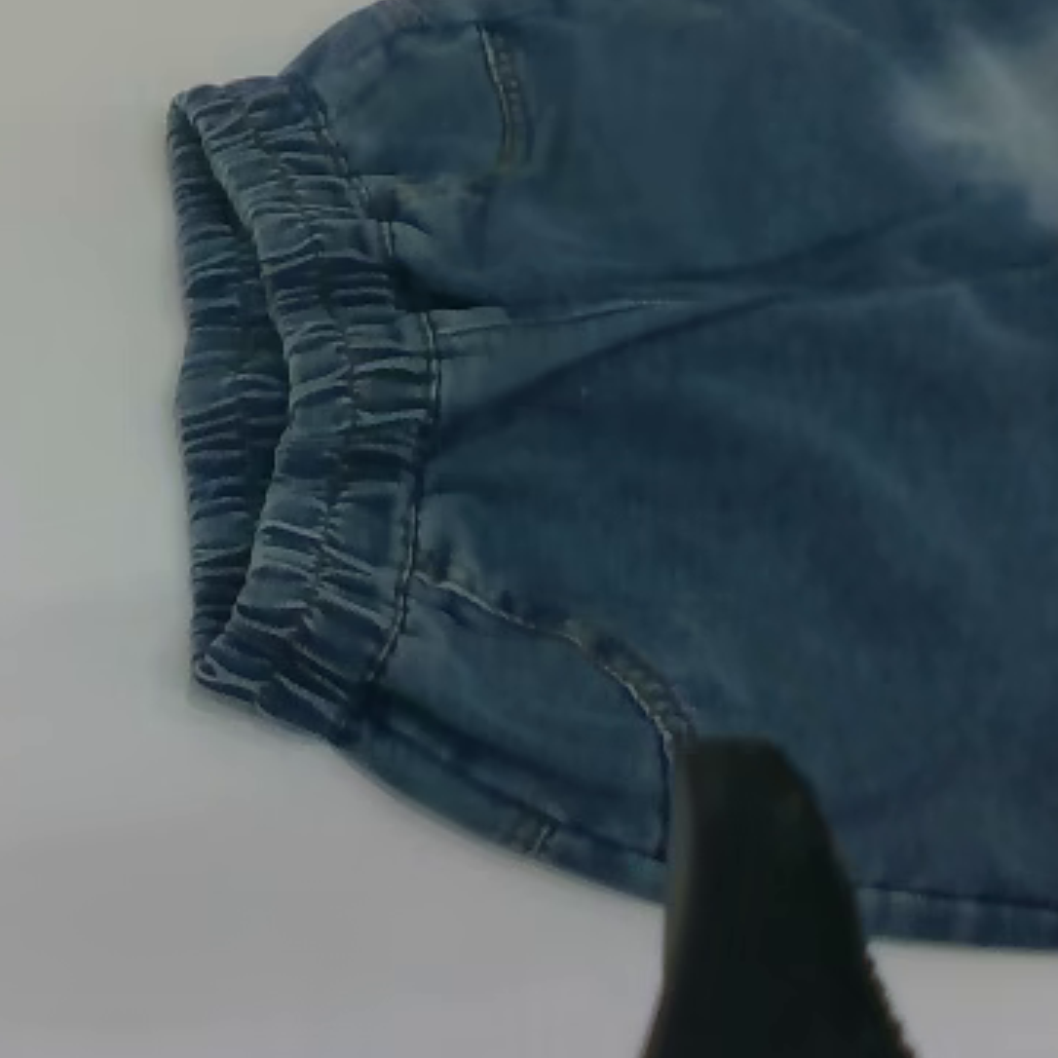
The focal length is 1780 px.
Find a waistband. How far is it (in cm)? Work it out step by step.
Position in the image: (308, 375)
Opposite edges: (179, 413), (433, 404)
Apparent size = √((433 - 179)² + (413 - 404)²) = 254 px
True size ≈ 7.5 cm
Depth = focal length · true size / apparent size = 1780 · 7.5 / 254 = 52.6 cm
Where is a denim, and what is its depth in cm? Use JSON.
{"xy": [787, 340], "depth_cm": 55.5}
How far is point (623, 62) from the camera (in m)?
0.634
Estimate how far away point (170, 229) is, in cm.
57.5
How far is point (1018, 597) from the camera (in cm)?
51.0
